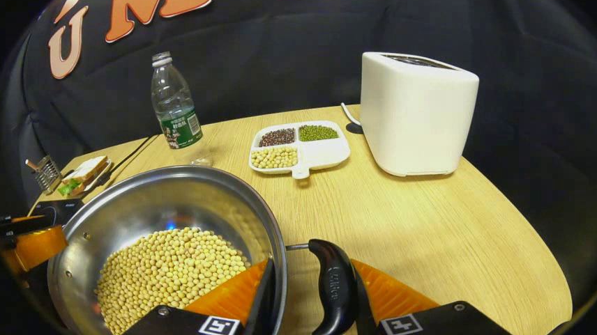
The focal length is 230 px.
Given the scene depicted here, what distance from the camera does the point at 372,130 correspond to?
30.7 cm

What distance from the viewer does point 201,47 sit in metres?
0.463

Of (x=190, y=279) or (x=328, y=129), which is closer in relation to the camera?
(x=190, y=279)

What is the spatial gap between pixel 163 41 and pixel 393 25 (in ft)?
2.058

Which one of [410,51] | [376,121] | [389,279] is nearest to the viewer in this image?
[389,279]

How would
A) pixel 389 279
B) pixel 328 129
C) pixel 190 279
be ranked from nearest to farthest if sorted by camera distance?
1. pixel 389 279
2. pixel 190 279
3. pixel 328 129

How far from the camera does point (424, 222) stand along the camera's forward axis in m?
0.210

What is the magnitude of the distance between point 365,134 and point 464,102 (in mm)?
190

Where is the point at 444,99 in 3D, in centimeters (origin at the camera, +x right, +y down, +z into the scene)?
(15.8, -8.4, 19.4)

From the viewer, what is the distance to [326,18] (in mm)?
446

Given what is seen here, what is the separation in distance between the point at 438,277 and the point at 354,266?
0.107 metres

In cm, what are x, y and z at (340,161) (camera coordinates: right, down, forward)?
(5.9, -1.0, 30.7)

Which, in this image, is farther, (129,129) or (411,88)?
(129,129)

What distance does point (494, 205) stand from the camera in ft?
0.668

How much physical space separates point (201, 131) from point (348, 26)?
468 mm

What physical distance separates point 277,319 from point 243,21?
0.628 m

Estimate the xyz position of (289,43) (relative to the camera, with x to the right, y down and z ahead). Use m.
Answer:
(-0.026, -0.357, 0.486)

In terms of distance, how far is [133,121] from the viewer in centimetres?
54.9

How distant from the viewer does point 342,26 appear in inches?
18.09

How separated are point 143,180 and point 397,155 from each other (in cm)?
29.9

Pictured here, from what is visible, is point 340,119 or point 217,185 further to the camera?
point 340,119

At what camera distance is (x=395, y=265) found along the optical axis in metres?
0.173

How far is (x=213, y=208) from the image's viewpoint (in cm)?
20.5
